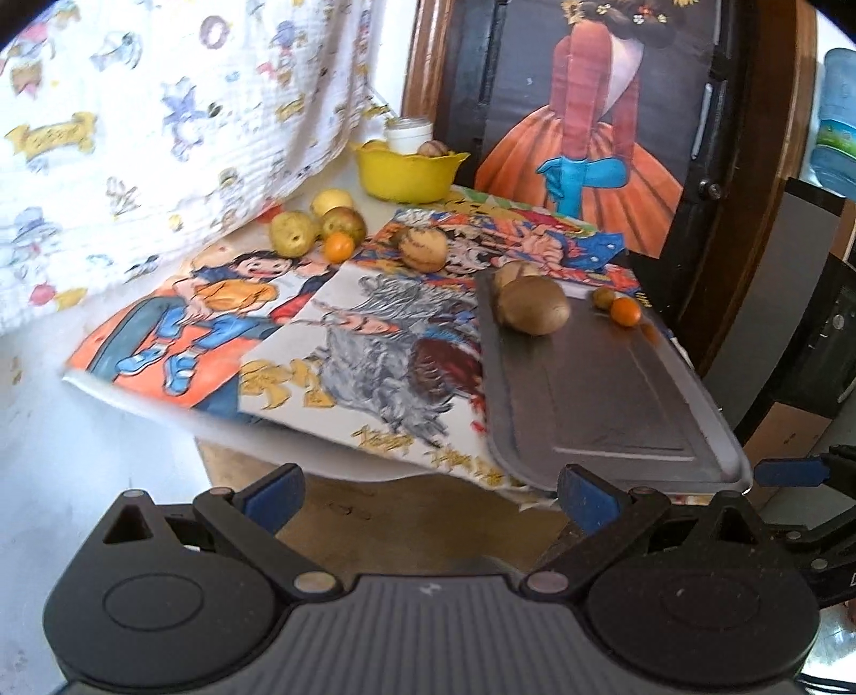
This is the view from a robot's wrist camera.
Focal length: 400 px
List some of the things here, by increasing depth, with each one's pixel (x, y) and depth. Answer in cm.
- gray metal tray: [623, 405], 28.2 cm
- brown round fruit: [531, 305], 32.4 cm
- orange fruit: [626, 311], 37.9 cm
- brown round fruit: [509, 272], 38.0 cm
- yellow green fruit: [294, 234], 38.0 cm
- brown round fruit: [423, 250], 39.7 cm
- orange fruit: [338, 246], 39.8 cm
- brown round fruit: [603, 298], 40.7 cm
- brown round fruit: [348, 221], 41.7 cm
- yellow green fruit: [327, 200], 49.9 cm
- brown round fruit: [434, 148], 57.9 cm
- white jar: [403, 136], 58.7 cm
- yellow plastic bowl: [388, 175], 61.0 cm

